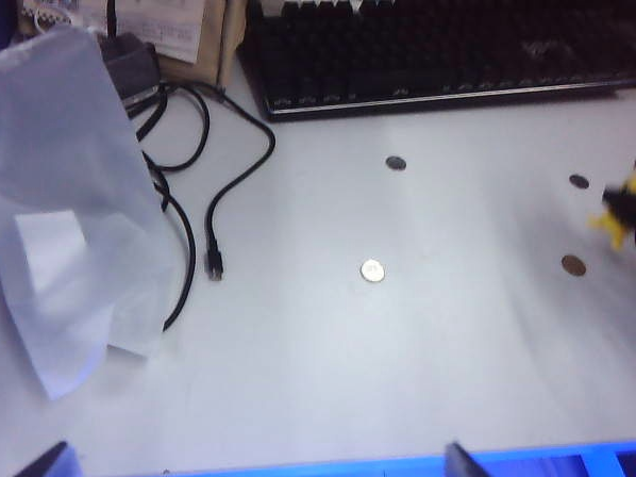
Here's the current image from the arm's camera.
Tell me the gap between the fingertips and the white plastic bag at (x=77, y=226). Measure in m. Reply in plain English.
Distance is 0.271 metres.
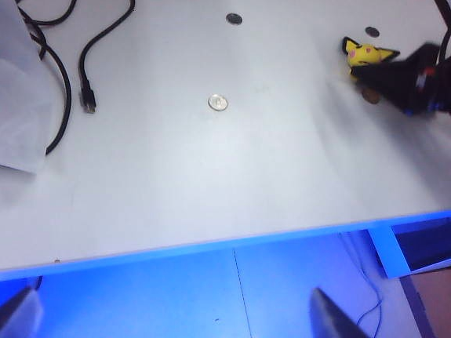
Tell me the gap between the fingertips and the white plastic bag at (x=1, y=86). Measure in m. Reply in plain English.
Distance is 0.252 metres.
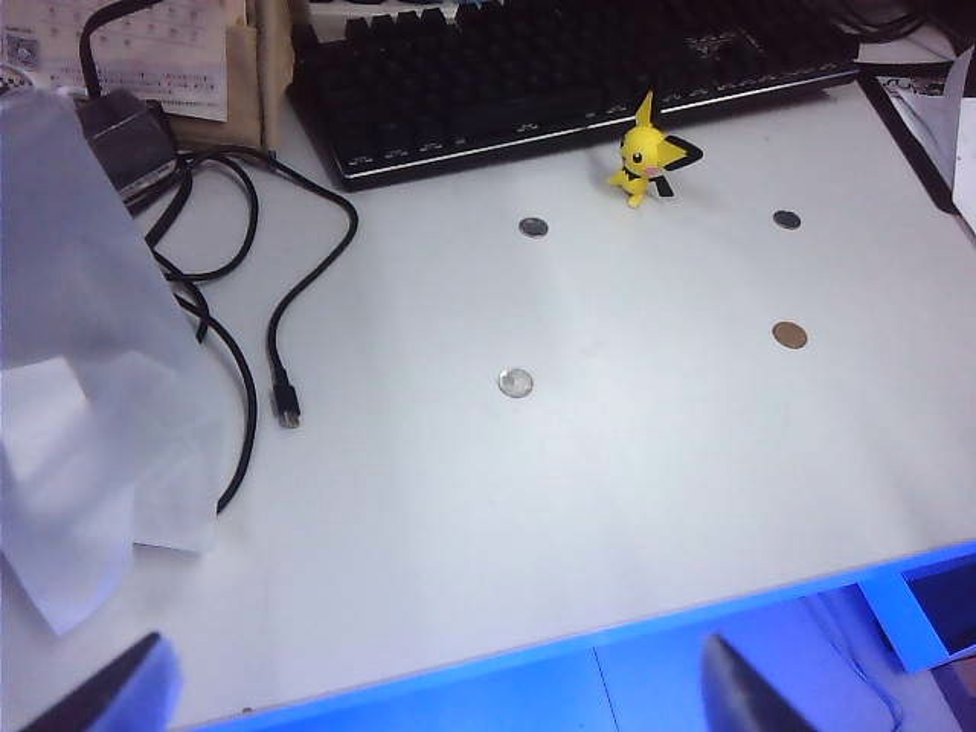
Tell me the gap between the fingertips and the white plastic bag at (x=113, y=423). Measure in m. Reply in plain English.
Distance is 0.258 metres.
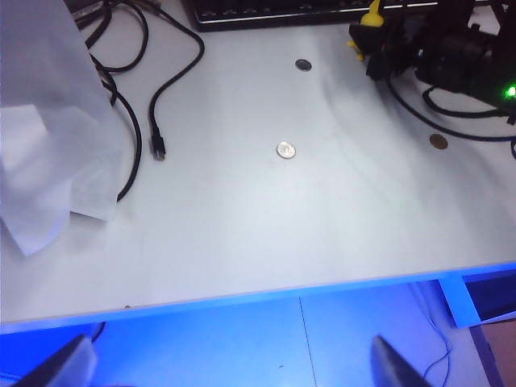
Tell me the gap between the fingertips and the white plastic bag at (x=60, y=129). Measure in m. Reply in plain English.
Distance is 0.262 metres.
